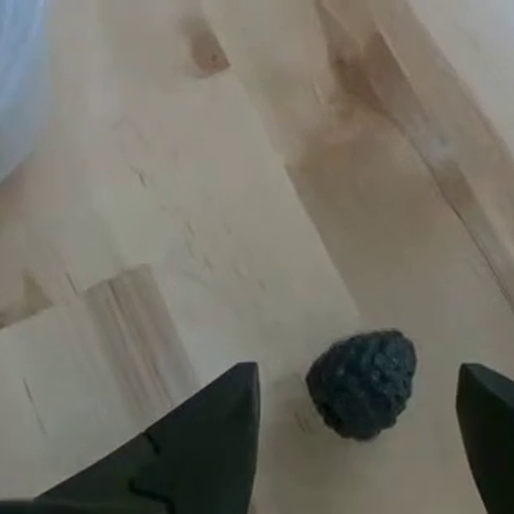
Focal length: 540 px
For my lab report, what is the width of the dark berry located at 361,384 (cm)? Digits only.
2.6

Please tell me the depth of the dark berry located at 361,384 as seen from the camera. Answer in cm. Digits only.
12.1

